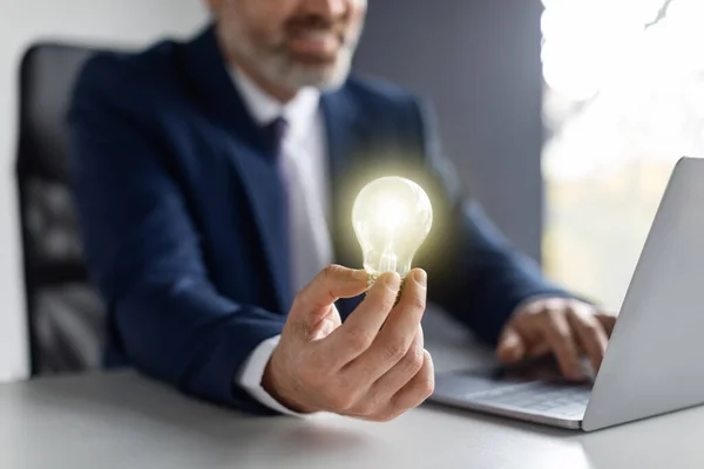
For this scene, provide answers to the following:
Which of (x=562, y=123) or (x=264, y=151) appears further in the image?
(x=562, y=123)

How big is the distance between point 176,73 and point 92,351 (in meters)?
0.43

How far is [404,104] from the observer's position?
4.26ft

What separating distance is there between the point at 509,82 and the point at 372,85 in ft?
1.50

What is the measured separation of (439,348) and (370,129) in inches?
18.1

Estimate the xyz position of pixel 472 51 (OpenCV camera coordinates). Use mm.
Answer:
(251, -383, 1668)

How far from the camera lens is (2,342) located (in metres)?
1.72

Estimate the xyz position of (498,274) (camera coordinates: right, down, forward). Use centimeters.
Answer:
(20, 5, 107)

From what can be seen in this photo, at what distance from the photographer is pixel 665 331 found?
50cm

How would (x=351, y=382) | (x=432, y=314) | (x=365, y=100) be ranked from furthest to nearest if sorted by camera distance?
(x=432, y=314), (x=365, y=100), (x=351, y=382)

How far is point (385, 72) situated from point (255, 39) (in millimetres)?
623

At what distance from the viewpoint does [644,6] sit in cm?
160

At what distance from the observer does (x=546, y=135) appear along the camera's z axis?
1.70 m

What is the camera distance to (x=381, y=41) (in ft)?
5.59

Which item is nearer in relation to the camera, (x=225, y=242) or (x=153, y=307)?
(x=153, y=307)

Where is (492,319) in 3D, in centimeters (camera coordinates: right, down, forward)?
(18, 11, 101)

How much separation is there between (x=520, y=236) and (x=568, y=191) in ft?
0.49

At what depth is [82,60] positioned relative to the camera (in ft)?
3.79

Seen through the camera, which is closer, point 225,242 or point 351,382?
point 351,382

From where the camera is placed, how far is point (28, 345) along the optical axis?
3.82 feet

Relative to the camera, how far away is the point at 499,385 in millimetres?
648

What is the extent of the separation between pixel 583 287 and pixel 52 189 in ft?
3.85

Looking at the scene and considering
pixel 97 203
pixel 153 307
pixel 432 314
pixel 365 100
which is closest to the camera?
pixel 153 307
